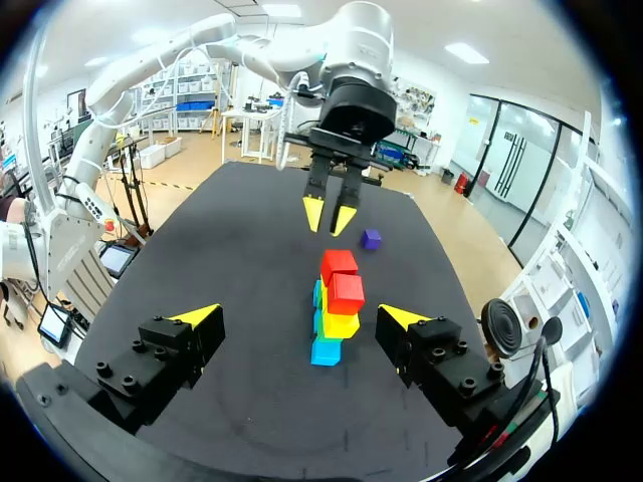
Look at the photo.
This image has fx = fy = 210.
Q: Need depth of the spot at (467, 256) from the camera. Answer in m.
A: 1.78
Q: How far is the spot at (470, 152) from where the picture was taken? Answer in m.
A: 3.22
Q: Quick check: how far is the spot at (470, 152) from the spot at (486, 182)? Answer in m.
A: 0.72
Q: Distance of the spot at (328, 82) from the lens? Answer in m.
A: 0.23
